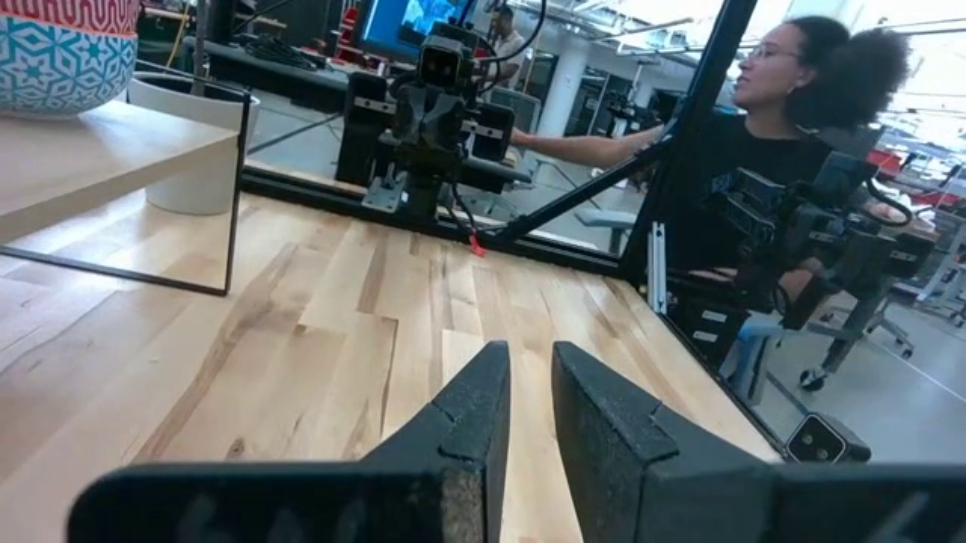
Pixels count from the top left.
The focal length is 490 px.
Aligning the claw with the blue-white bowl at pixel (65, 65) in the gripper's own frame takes 9.3 inches to the left and 2.9 inches up.
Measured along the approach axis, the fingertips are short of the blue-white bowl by 7.3 inches.
